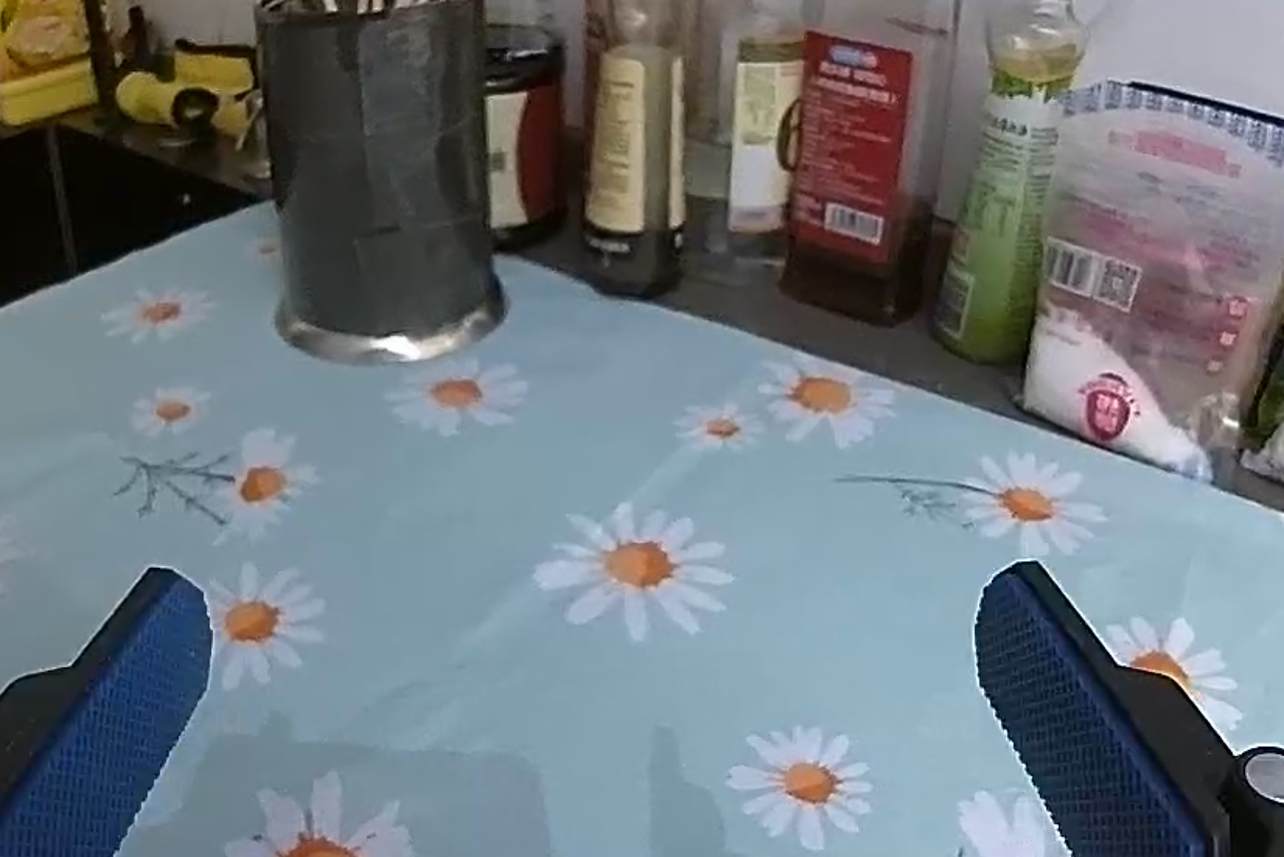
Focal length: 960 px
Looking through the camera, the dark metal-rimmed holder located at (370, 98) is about 38.9cm away.
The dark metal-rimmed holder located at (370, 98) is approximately 10.0cm in width.
